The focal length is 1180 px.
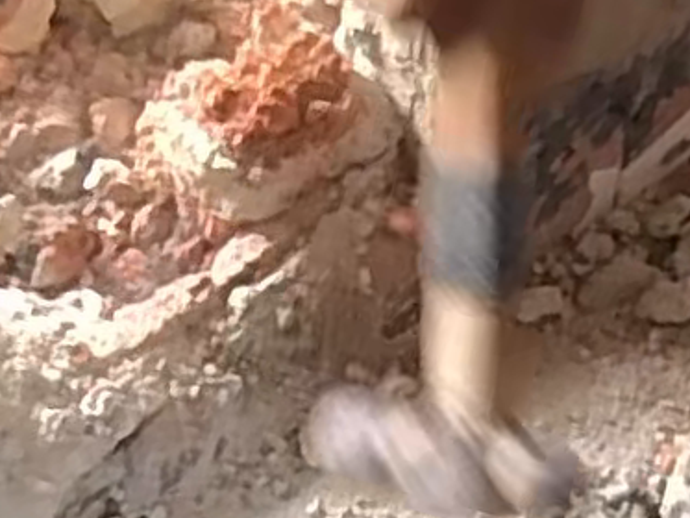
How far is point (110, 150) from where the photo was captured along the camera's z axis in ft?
2.380

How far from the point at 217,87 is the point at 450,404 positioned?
11.80 inches

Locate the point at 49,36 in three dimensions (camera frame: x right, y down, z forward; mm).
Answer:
(-187, -140, 765)

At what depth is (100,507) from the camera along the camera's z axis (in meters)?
0.606

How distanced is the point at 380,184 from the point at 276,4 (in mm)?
185

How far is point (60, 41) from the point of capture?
30.23 inches

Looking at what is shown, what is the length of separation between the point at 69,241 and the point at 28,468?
0.456ft

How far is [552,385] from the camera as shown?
0.642 metres

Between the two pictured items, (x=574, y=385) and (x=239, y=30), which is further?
(x=239, y=30)

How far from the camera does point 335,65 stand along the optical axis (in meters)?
0.648

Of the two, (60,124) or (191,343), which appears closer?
(191,343)

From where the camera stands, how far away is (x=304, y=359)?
63.5 centimetres

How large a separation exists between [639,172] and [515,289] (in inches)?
4.62

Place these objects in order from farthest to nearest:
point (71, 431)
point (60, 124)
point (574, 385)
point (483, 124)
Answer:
point (60, 124) → point (574, 385) → point (71, 431) → point (483, 124)

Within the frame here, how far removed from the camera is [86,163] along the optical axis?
72.4 centimetres

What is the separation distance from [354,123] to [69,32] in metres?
0.230

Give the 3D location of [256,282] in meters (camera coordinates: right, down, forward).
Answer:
(-0.047, 0.012, 0.629)

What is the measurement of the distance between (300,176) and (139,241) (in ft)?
0.368

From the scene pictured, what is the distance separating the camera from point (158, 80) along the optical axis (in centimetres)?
76.1

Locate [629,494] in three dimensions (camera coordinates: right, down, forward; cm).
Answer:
(14.3, 11.8, 58.6)

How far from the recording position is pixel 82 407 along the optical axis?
59.0cm

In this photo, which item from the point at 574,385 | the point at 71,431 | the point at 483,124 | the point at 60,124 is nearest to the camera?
the point at 483,124

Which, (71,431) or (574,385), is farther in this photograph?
(574,385)
